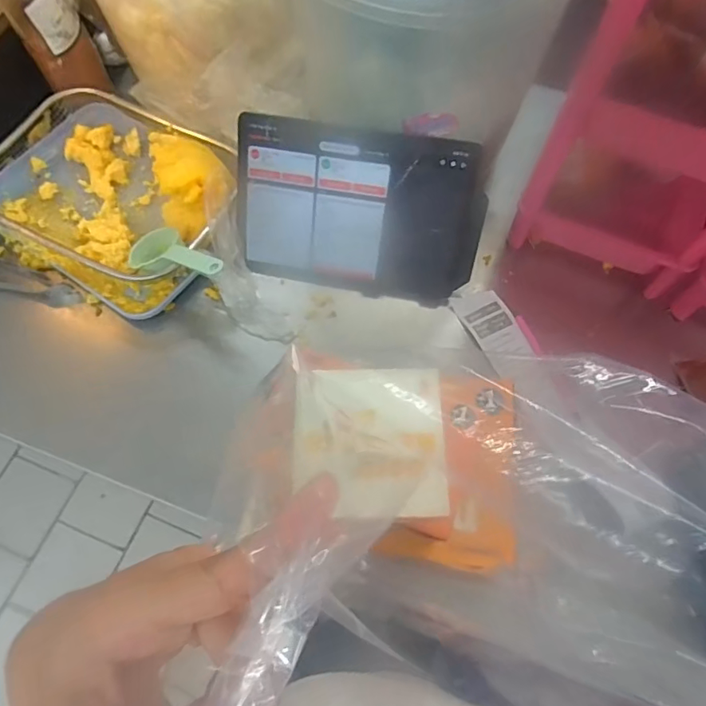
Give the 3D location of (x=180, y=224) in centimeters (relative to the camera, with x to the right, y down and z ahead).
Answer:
(-20.6, -15.4, 60.2)

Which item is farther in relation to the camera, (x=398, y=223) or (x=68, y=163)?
(x=68, y=163)

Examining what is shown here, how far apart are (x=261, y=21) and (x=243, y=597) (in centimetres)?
64.4

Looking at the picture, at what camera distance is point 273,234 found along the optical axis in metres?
0.575

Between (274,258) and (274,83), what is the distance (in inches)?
8.81

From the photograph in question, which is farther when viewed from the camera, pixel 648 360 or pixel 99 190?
pixel 99 190

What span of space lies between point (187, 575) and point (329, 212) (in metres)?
0.462

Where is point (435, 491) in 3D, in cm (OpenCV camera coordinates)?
(5.8, 9.8, 35.5)

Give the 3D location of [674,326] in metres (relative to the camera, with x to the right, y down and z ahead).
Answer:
(0.356, -0.029, 0.561)

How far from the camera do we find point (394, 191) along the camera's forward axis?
526 mm

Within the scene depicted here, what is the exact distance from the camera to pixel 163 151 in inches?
22.06

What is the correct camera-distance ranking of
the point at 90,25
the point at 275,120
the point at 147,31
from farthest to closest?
the point at 90,25 → the point at 147,31 → the point at 275,120

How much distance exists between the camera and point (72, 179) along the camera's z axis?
2.057 feet

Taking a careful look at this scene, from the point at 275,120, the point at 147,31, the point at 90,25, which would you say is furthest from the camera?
the point at 90,25

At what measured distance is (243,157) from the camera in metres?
0.538

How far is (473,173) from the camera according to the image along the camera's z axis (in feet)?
1.694

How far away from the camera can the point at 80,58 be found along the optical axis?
62.8cm

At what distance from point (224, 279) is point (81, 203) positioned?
0.229m

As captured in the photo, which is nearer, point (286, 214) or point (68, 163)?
point (286, 214)

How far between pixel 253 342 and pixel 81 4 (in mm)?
476

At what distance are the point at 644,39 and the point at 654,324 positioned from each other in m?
0.285

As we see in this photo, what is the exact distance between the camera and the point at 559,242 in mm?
600

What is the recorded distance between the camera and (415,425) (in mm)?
362
